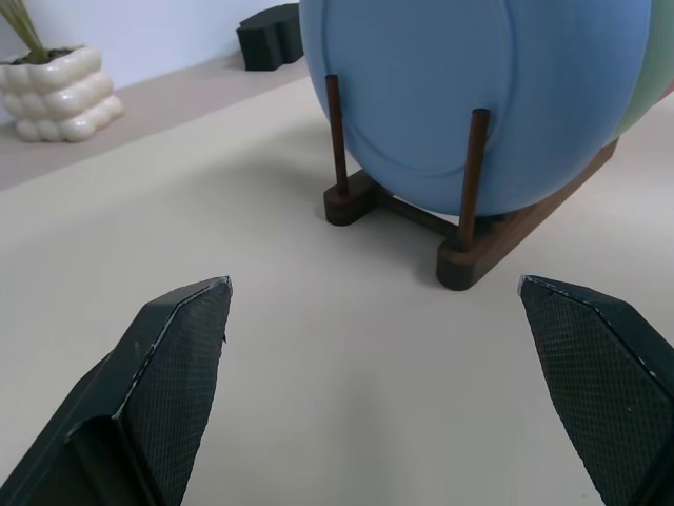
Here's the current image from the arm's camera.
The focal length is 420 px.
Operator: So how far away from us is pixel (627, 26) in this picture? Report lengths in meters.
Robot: That's 0.14 meters.
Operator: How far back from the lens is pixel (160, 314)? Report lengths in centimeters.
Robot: Maybe 7 centimeters.
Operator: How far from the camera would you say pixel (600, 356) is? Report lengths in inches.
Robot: Looks like 3 inches.
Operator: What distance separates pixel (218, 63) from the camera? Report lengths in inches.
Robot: That's 25 inches.
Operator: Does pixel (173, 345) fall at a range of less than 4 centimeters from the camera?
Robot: No
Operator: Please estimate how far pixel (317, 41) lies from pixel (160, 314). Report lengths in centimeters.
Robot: Roughly 20 centimeters.
